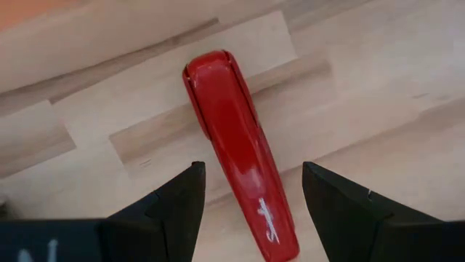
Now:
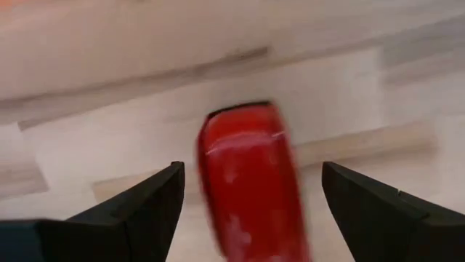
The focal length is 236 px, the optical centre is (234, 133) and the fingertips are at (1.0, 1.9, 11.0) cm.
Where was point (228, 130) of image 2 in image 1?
[202, 63]
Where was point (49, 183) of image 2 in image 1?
[76, 142]
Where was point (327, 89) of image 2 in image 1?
[256, 39]
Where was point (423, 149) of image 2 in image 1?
[324, 70]
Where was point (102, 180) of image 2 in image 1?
[116, 131]
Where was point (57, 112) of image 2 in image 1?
[78, 85]
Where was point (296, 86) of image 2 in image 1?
[237, 40]
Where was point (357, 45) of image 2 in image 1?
[268, 10]
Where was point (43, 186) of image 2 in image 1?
[72, 145]
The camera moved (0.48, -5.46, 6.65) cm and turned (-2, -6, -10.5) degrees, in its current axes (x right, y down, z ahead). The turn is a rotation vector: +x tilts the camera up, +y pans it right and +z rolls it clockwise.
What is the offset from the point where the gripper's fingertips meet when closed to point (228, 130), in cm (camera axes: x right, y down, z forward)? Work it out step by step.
In image 1: (202, 63)
Lens distortion: small
With the camera's turn undone = (202, 63) rotated by (2, 6, 10.5) degrees = (241, 52)
Shift in y = 52 - 130 = -78 px
Pixels from centre = 52 - 133 = -81 px
Depth = (focal length * move down - pixels from centre * move ahead) / shift = (236 * (-5.46) - (-81) * 6.65) / (-78) = (-1288.56 - (-538.65)) / (-78) = -749.91 / (-78) = 9.6 cm
Right of the camera = (x - centre x) * depth / focal length = (228 - 234) * 9.6 / 236 = -0.2 cm
Down from the camera = (y - centre y) * depth / focal length = (130 - 133) * 9.6 / 236 = -0.1 cm
Offset = (right, down, depth) - fingertips = (-0.2, -0.1, 9.6) - (1.0, 1.9, 11.0) = (-1.2, -2.0, -1.4) cm
Between the fingers? no
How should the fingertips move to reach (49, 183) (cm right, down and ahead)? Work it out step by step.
In image 1: (76, 142)
Lens distortion: small
With the camera's turn undone = (76, 142) rotated by (2, 6, 10.5) degrees = (111, 108)
Shift in y = 108 - 183 = -75 px
Pixels from centre = 108 - 133 = -25 px
Depth = (focal length * move down - pixels from centre * move ahead) / shift = (236 * (-5.46) - (-25) * 6.65) / (-75) = (-1288.56 - (-166.25)) / (-75) = -1122.31 / (-75) = 15.0 cm
Right of the camera = (x - centre x) * depth / focal length = (49 - 234) * 15.0 / 236 = -11.8 cm
Down from the camera = (y - centre y) * depth / focal length = (183 - 133) * 15.0 / 236 = 3.2 cm
Offset = (right, down, depth) - fingertips = (-11.8, 3.2, 15.0) - (1.0, 1.9, 11.0) = (-12.8, 1.3, 4.0) cm
Between the fingers? no
